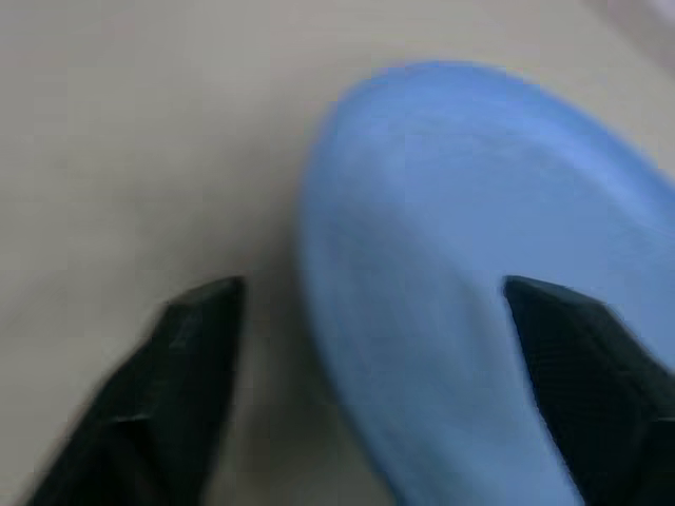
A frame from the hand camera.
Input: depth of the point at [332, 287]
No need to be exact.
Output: 11 cm
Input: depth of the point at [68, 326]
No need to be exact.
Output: 9 cm
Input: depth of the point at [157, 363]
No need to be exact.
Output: 7 cm
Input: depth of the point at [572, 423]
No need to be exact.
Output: 7 cm
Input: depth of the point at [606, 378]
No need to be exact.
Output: 7 cm
